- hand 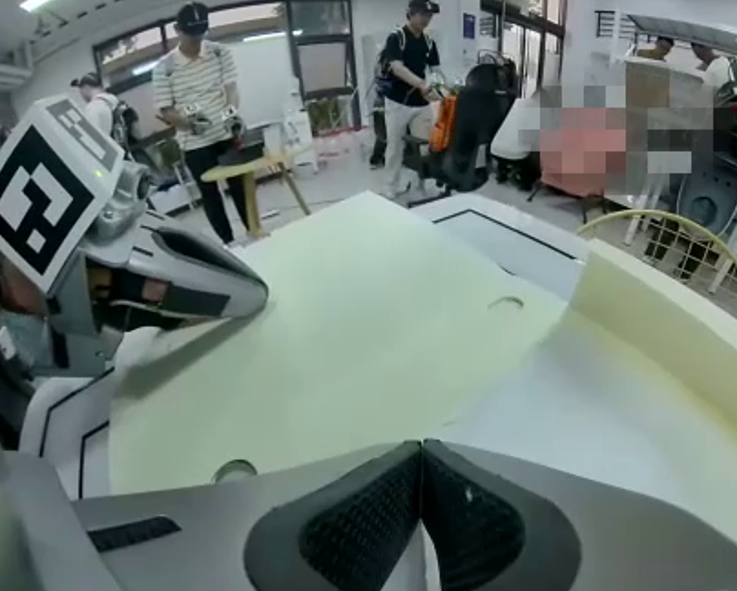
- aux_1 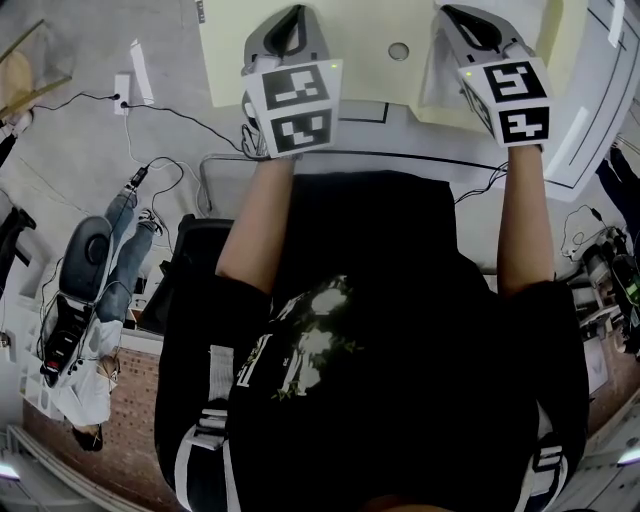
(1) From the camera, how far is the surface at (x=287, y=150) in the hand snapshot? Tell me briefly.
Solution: 4.0 feet.
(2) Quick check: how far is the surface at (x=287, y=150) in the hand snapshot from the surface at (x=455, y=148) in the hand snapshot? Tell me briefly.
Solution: Straight line: 3.2 feet.
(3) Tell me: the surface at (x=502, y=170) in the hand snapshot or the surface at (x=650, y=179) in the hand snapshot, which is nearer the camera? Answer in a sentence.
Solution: It looks like the surface at (x=650, y=179) in the hand snapshot is nearer.
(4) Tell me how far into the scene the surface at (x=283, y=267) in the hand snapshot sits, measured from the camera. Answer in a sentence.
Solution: It's about 0.9 feet away.
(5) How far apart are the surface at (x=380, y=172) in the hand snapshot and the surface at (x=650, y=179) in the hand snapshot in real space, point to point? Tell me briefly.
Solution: About 9.1 feet apart.
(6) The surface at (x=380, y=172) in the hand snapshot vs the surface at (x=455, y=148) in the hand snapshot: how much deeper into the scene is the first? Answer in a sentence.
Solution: The gap is 5.6 feet.
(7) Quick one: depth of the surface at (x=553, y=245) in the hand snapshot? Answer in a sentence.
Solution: It's about 0.8 feet away.
